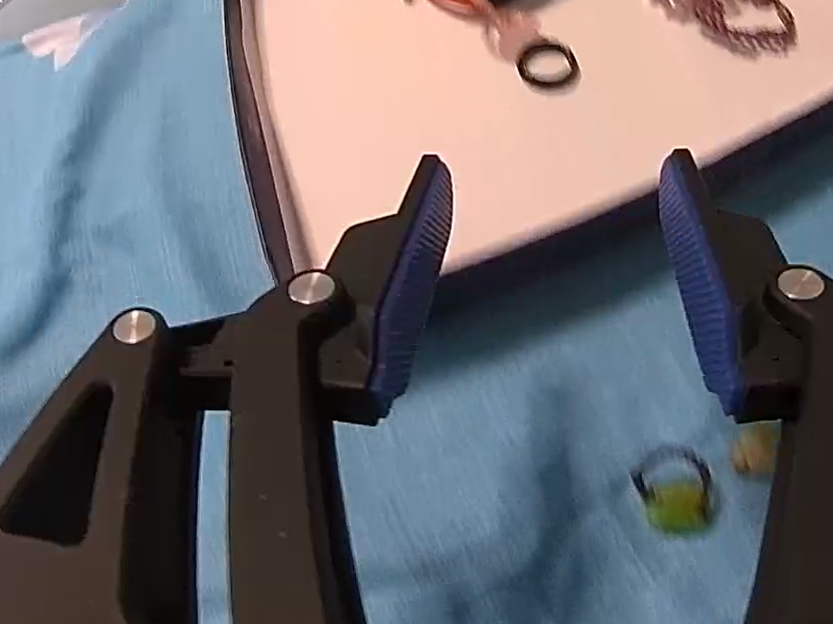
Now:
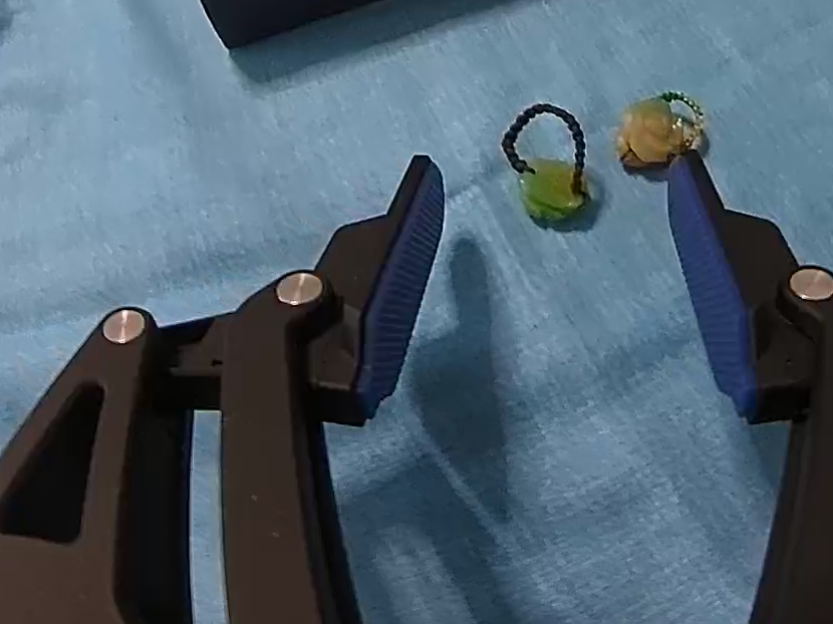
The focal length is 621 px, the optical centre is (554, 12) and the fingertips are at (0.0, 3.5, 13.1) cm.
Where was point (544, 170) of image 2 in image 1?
[671, 496]
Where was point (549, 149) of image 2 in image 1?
[675, 479]
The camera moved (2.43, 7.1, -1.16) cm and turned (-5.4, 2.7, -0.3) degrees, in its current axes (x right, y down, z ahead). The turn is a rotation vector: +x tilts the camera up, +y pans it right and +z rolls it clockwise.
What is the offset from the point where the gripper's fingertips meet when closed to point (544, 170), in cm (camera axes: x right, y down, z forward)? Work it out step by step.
Match in image 1: (671, 496)
Lens distortion: too large to triangulate
Estimated depth ≈ 14.1 cm
Right of the camera = (x - centre x) * depth / focal length = (544 - 554) * 14.1 / 621 = -0.2 cm
Down from the camera = (y - centre y) * depth / focal length = (170 - 12) * 14.1 / 621 = 3.6 cm
Offset = (right, down, depth) - fingertips = (-0.2, 3.6, 14.1) - (0.0, 3.5, 13.1) = (-0.2, 0.1, 1.0) cm
Would closing now pinch that exact spot? maybe
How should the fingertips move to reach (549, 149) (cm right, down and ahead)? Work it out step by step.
Match in image 1: (675, 479)
Lens distortion: too large to triangulate
Estimated depth ≈ 15.2 cm
Right of the camera = (x - centre x) * depth / focal length = (549 - 554) * 15.2 / 621 = -0.1 cm
Down from the camera = (y - centre y) * depth / focal length = (149 - 12) * 15.2 / 621 = 3.4 cm
Offset = (right, down, depth) - fingertips = (-0.1, 3.4, 15.2) - (0.0, 3.5, 13.1) = (-0.1, -0.1, 2.1) cm
Would closing now pinch that exact spot? no
